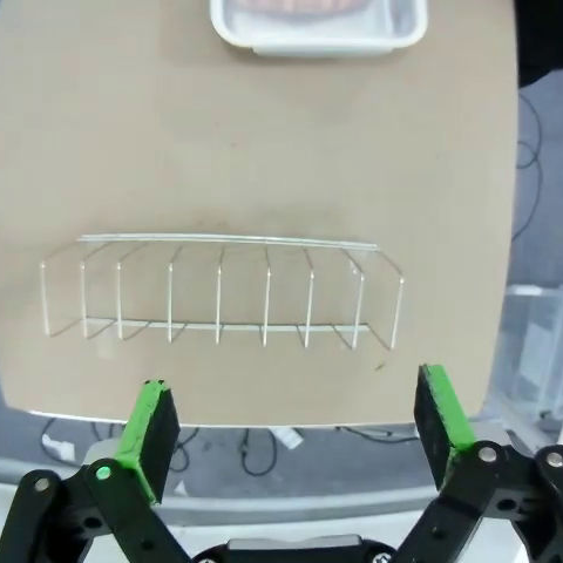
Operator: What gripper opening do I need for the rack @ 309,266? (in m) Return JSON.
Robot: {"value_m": 0.11}
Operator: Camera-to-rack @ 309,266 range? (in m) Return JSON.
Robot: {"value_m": 0.43}
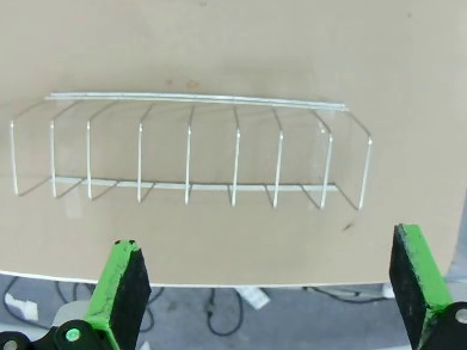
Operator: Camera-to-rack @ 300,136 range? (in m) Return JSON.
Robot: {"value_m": 0.44}
